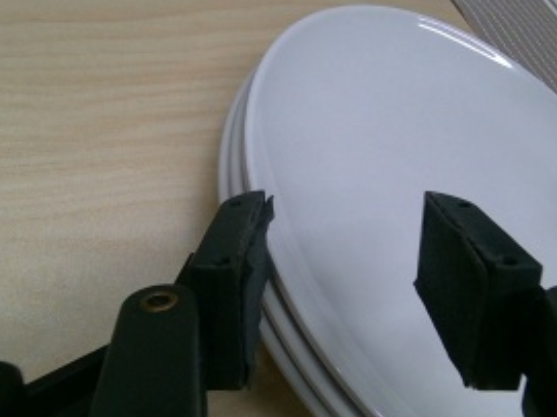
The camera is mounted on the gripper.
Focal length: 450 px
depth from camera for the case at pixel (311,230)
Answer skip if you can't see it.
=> skip
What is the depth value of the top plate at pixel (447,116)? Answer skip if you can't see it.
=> The camera is 20.0 cm from the top plate at pixel (447,116).
